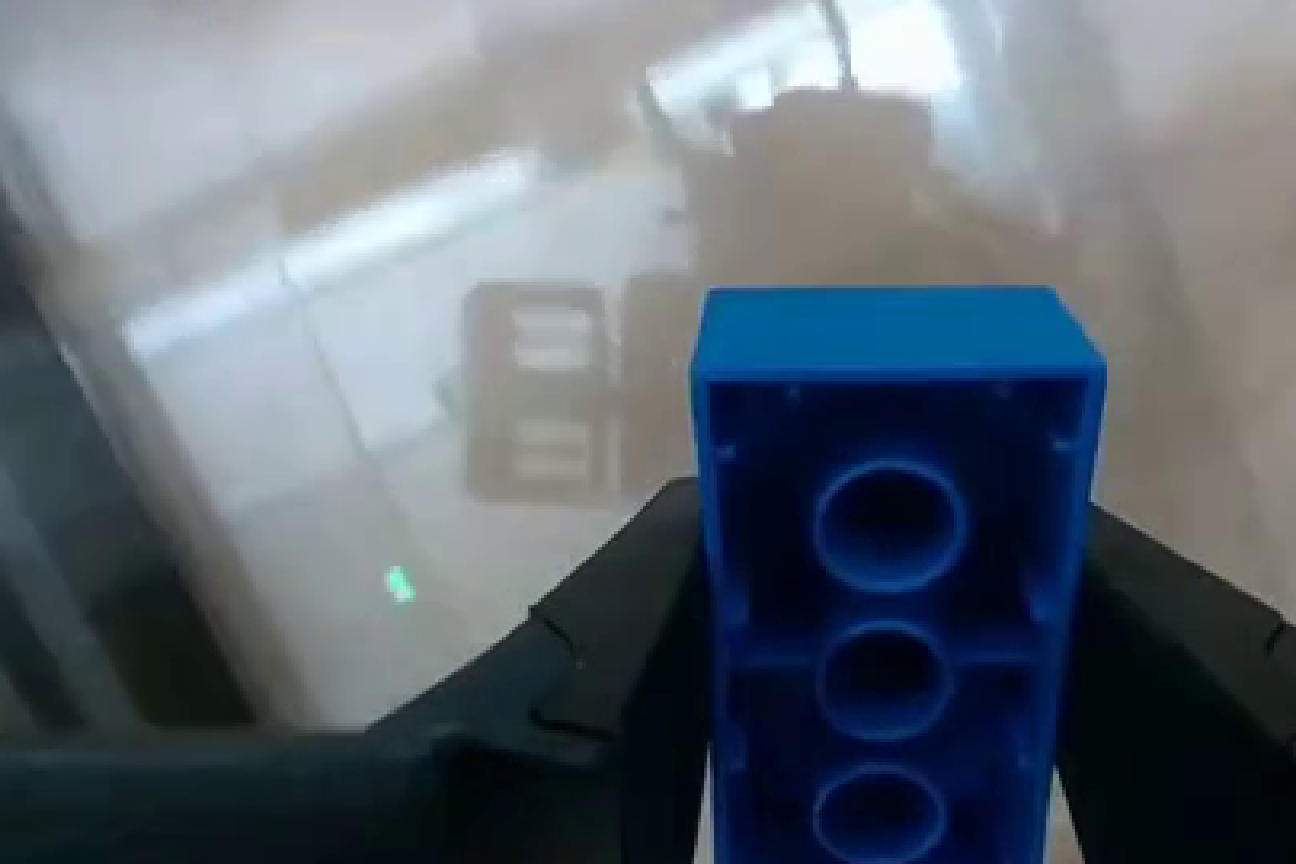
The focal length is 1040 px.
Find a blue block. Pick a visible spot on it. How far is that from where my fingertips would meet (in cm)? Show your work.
Where the fingertips would meet: pixel (879, 539), depth ~ 11.0 cm
Blue block: pixel (897, 401), depth ~ 8.0 cm
Ahead = object depth - fingertip depth = 8.0 - 11.0 = -3.0 cm
Right of the fingertips ~ -0.1 cm
Down from the fingertips ~ -1.6 cm
Distance = sqrt(ahead**2 + right**2 + down**2) = sqrt((-3.0)**2 + (-0.1)**2 + (-1.6)**2) = 3.4 cm
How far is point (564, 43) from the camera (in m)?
0.134
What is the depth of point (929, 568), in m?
0.079
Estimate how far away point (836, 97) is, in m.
0.135
